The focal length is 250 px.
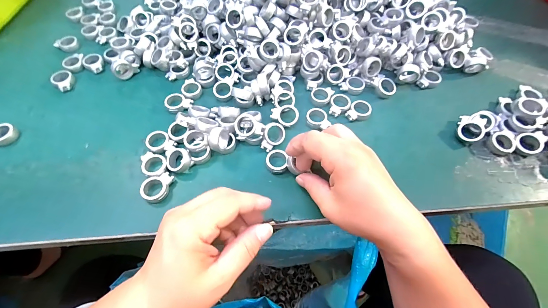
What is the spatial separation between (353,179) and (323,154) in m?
0.032

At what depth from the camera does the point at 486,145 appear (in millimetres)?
292

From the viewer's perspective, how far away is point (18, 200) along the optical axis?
0.816 ft

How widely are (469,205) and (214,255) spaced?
25.8 cm

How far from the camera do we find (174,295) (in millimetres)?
164

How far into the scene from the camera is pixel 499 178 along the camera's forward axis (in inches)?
10.73

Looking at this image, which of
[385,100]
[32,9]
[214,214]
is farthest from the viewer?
[32,9]

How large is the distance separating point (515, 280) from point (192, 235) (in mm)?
397

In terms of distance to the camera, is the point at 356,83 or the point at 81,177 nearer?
the point at 81,177

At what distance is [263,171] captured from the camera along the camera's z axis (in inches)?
10.72

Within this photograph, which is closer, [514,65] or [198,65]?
[198,65]

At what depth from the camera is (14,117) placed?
0.306 m

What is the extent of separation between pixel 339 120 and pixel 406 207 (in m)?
0.140

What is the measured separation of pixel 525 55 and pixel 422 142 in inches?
10.06

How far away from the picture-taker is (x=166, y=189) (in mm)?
256

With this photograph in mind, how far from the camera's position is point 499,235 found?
0.480 m

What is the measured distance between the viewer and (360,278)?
0.290 m

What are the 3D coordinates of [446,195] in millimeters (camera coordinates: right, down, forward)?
(183, 45, 264)

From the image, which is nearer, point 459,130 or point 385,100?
point 459,130

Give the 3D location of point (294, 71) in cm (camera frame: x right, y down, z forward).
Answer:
(2.9, -11.5, 34.5)

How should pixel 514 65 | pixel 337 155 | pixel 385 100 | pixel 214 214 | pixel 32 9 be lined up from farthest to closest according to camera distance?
1. pixel 32 9
2. pixel 514 65
3. pixel 385 100
4. pixel 337 155
5. pixel 214 214

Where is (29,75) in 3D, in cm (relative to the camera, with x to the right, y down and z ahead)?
(-34.3, -10.9, 34.7)

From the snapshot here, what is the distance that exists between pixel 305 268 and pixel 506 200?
2.201ft
